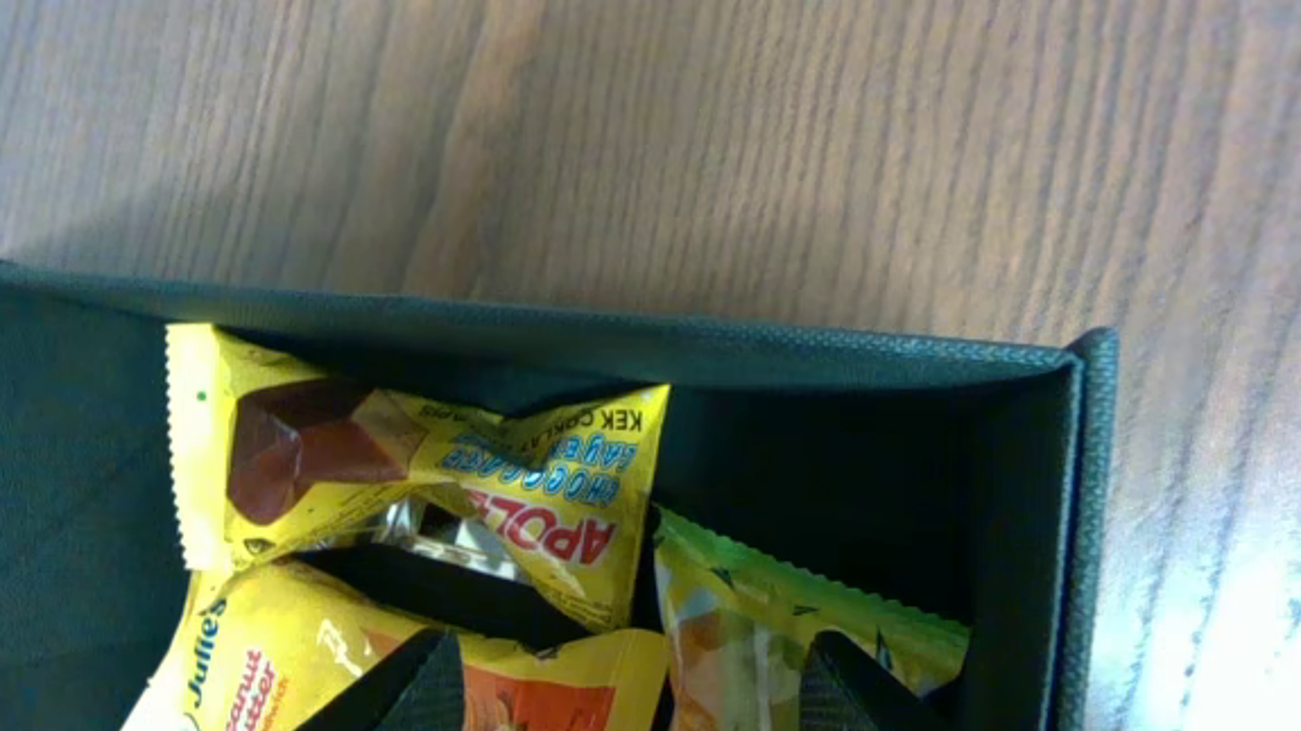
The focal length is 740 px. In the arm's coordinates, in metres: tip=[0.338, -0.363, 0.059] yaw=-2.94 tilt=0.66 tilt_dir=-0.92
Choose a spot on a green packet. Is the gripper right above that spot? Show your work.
Green packet: pixel (745, 603)
Going straight down, the gripper lands at: (679, 629)
Gap right in the picture ≈ 0.011 m
Gap up in the picture ≈ 0.005 m
Picture right, in the arm's axes = (cos(yaw), sin(yaw)) = (cos(-2.94), sin(-2.94)) = (-0.980, -0.200)
Picture up, in the arm's axes = (-sin(yaw), cos(yaw)) = (0.200, -0.980)
Move = gap right × picture right + gap up × picture up = 0.011 × (-0.980, -0.200) + 0.005 × (0.200, -0.980) = (-0.010, -0.007) m
Target = tip + move = (0.338, -0.363) + (-0.010, -0.007) = (0.328, -0.370) m
Distance to move = √((-0.010)² + (-0.007)²) = 0.012 m
Lined up (within 0.02 m)? 0.012 < 0.02, so yes
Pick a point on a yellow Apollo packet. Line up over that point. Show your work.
Yellow Apollo packet: pixel (302, 449)
Going straight down, the gripper lands at: (679, 629)
Gap right in the picture ≈ -0.073 m
Gap up in the picture ≈ 0.031 m
Picture right, in the arm's axes = (cos(yaw), sin(yaw)) = (cos(-2.94), sin(-2.94)) = (-0.980, -0.200)
Picture up, in the arm's axes = (-sin(yaw), cos(yaw)) = (0.200, -0.980)
Move = gap right × picture right + gap up × picture up = -0.073 × (-0.980, -0.200) + 0.031 × (0.200, -0.980) = (0.078, -0.016) m
Target = tip + move = (0.338, -0.363) + (0.078, -0.016) = (0.416, -0.379) m
Distance to move = √(0.078² + (-0.016)²) = 0.080 m
Lined up to begin with (within 0.02 m)? 0.080 ≥ 0.02, so no
